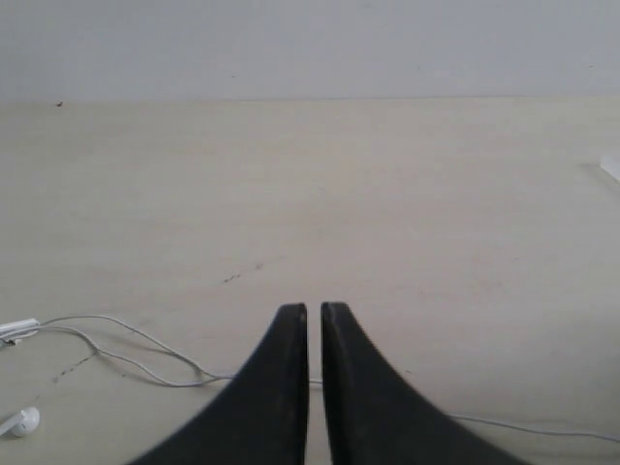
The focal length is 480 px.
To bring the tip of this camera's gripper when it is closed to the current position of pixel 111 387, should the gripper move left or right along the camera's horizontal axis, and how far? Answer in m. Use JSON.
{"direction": "left", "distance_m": 0.124}

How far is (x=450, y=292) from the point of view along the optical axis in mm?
376

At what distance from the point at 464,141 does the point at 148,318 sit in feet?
1.382

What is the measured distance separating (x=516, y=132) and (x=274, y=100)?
0.324 m

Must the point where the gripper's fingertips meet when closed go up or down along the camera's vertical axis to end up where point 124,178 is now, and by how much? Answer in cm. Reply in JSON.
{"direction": "up", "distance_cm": 6.5}

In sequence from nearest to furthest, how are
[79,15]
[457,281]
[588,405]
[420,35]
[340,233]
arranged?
[588,405] → [457,281] → [340,233] → [79,15] → [420,35]

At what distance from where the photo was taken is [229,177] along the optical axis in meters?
0.506

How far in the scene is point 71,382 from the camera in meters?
0.304

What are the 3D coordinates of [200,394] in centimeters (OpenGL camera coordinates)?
(-6.7, -11.4, -29.8)

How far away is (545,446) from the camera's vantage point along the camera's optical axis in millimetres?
277

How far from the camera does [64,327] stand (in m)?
0.339

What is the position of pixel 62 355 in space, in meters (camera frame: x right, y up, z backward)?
(-0.163, -0.096, -0.321)

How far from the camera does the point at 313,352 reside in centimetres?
32.8

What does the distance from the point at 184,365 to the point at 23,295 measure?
146mm

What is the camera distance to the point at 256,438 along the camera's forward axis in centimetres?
6.4

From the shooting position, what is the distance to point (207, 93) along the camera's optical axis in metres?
0.660

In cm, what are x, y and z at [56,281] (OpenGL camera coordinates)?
(-19.6, -5.5, -37.6)

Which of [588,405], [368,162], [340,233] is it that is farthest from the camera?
[368,162]

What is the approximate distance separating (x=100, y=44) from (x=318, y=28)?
10.94 inches

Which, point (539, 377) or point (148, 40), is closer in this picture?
point (539, 377)

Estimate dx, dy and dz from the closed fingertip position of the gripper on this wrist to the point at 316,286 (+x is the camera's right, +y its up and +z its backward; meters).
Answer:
(0.005, -0.028, -0.258)

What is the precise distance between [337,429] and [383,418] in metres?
0.025

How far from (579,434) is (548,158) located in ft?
1.162

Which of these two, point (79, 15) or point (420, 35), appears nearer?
point (79, 15)

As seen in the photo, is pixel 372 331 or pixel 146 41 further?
pixel 146 41

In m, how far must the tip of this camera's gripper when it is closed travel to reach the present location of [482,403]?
0.226

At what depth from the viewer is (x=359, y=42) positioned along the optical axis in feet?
2.092
